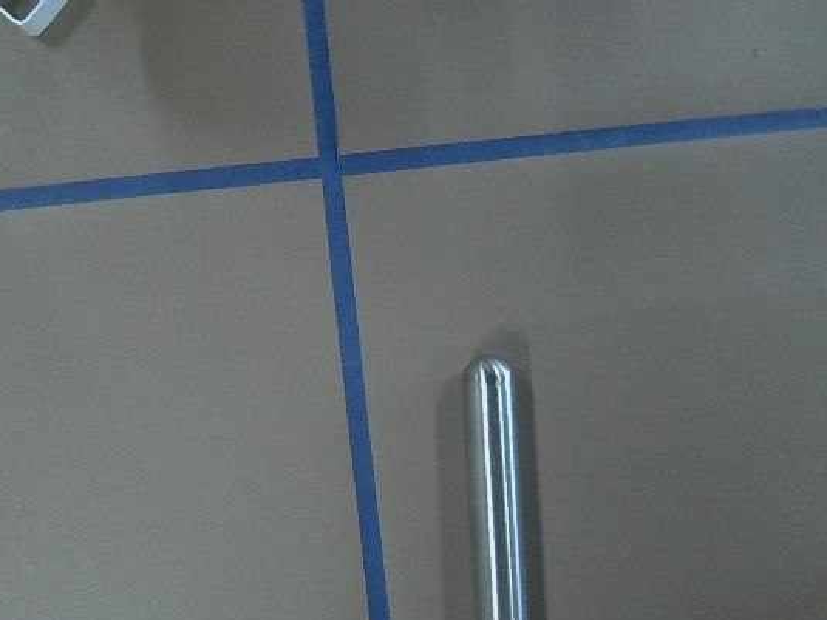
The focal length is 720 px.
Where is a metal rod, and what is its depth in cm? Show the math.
Pixel: (489, 379)
Edges: (473, 547), (522, 545)
Apparent size = √((522 − 473)² + (547 − 545)²) = 49 px
Physical size ≈ 2.3 cm
Depth = focal length × physical size / apparent size = 720 × 2.3 / 49 = 33.8 cm
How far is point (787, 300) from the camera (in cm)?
34.6
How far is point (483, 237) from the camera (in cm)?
34.1
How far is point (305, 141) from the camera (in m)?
0.34
